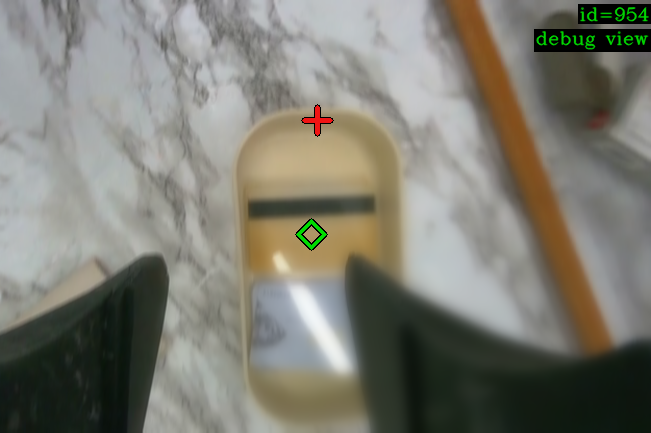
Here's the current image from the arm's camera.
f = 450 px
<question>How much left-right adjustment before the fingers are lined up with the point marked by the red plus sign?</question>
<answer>right: 1.4 inches</answer>
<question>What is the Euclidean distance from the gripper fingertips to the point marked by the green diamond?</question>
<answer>~6.1 inches</answer>
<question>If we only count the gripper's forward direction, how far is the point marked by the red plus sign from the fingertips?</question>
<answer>~5.9 inches</answer>
